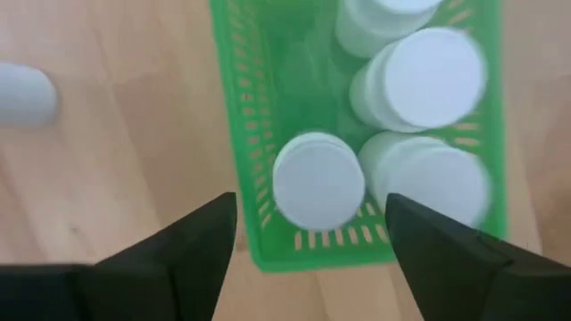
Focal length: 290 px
1. gripper has to go right for the small green plastic basket seen at (241, 134)? True or false?
false
2. Approach-axis distance from fingertips to the small green plastic basket seen at (241, 134), please.
25 mm
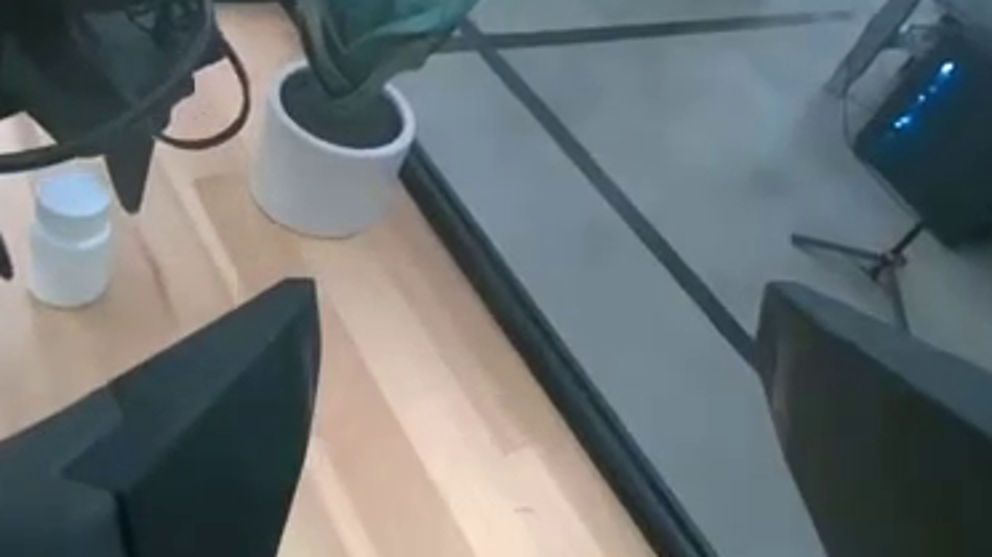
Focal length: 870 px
3. gripper has to go right for the white plant pot seen at (337, 153)? True or false?
false
4. Approach-axis distance from fingertips to the white plant pot seen at (337, 153), please.
401 mm
